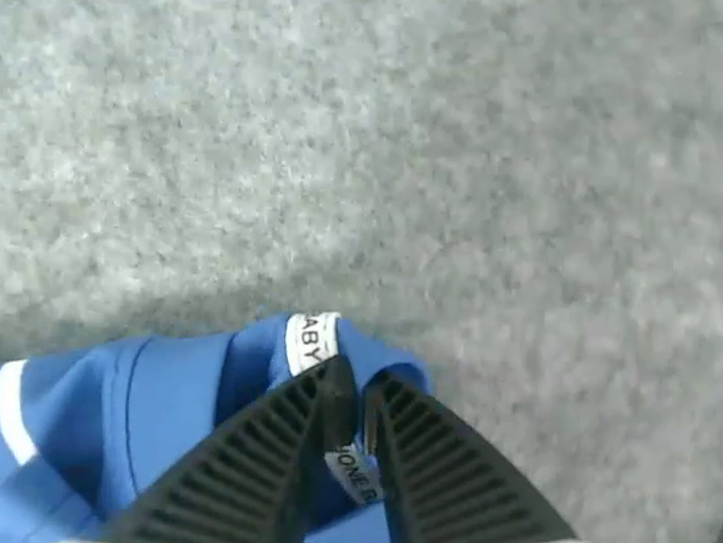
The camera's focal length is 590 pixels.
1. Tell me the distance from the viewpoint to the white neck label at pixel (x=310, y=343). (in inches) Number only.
5.1
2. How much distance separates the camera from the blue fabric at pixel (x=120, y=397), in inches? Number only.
5.0
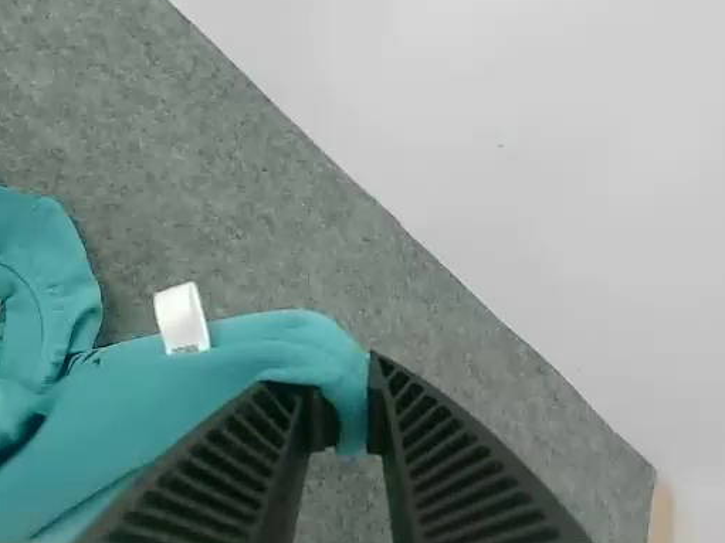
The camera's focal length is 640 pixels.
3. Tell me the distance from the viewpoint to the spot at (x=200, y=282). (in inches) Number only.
17.1
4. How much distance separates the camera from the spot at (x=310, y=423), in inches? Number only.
4.9
